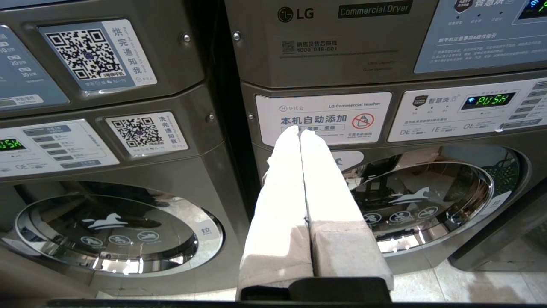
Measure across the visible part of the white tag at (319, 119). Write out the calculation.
True span: about 18.9 cm
Opposite edges: (259, 121), (384, 117)
Span in pixels = sqrt((384 - 259)^2 + (121 - 117)^2) = 125 px
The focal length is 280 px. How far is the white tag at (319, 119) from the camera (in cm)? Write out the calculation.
Distance from the camera = focal length * true span / span in pixels = 280 * 18.9 / 125 = 42.3 cm
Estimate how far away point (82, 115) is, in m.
0.386
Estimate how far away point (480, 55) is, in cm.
34.0
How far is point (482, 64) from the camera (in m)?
0.351
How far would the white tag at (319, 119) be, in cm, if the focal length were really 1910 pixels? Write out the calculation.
Distance from the camera = focal length * true span / span in pixels = 1910 * 18.9 / 125 = 288.8 cm
